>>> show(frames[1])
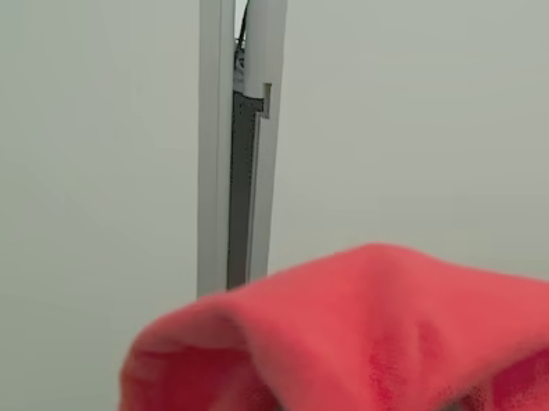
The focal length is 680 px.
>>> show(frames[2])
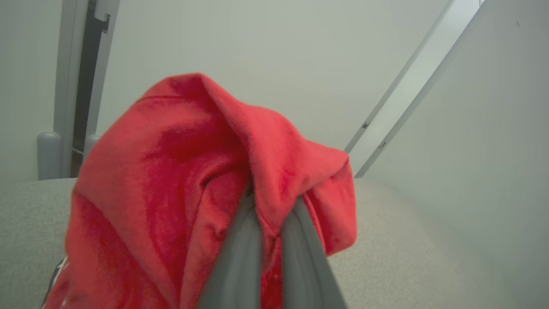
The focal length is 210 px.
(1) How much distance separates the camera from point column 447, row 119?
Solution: 78.6 centimetres.
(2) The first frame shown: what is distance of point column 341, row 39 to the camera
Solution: 65.9 centimetres.
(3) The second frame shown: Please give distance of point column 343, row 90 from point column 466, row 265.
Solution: 66.1 centimetres.
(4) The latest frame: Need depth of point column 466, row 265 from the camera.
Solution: 48.9 centimetres.
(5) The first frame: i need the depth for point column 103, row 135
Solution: 63.5 centimetres.
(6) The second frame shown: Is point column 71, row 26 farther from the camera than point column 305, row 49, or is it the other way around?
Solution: Point column 305, row 49.
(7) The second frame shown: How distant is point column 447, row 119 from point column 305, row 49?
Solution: 62.4 centimetres.
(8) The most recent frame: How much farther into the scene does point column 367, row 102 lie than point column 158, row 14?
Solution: 60.5 centimetres.
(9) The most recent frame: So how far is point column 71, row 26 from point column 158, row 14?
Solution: 14.3 centimetres.
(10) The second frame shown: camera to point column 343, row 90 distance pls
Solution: 83.6 centimetres.
